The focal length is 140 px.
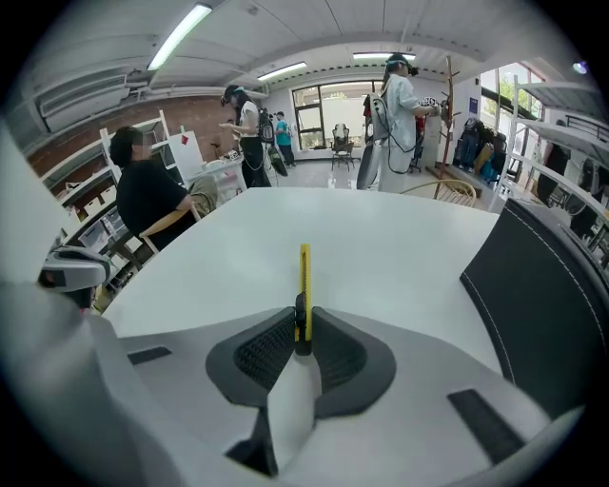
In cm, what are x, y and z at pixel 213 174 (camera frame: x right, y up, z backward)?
(-89.6, 62.5, -115.8)

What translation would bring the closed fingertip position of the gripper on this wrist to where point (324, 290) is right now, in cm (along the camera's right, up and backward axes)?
(2.3, 0.6, -2.3)

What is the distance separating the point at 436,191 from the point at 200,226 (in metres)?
1.88

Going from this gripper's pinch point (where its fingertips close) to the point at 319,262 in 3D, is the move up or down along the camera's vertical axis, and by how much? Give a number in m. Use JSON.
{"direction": "up", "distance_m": 0.029}

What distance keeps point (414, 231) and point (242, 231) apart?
265 millimetres

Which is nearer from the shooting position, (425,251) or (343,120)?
(425,251)

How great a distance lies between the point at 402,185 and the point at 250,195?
52.13 inches

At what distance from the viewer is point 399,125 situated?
789mm

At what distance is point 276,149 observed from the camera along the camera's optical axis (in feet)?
4.96

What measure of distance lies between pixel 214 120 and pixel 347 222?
4.47 metres

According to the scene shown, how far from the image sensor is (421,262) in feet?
0.44

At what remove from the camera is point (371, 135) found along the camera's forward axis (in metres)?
0.96

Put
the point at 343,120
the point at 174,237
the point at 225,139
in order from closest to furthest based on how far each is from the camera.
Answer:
1. the point at 174,237
2. the point at 225,139
3. the point at 343,120

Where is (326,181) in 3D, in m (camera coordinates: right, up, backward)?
(0.383, 1.188, -2.761)

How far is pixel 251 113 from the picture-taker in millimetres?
1138

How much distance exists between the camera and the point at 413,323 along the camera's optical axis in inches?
3.57

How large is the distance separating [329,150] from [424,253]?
5.02m

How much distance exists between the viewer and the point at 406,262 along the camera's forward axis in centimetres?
13.8

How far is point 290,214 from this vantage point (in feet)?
0.82

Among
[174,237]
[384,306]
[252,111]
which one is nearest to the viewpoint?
[384,306]

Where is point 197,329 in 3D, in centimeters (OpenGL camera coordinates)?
(-11.2, -9.1, -11.0)

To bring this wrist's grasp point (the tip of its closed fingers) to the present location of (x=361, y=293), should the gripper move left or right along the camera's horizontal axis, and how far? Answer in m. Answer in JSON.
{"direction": "right", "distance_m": 0.055}

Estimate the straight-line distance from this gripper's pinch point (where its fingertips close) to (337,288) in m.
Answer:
0.04

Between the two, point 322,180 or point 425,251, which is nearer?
point 425,251

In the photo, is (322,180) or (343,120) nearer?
(322,180)

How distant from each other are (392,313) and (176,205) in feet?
3.23

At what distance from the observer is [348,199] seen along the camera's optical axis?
0.27 meters
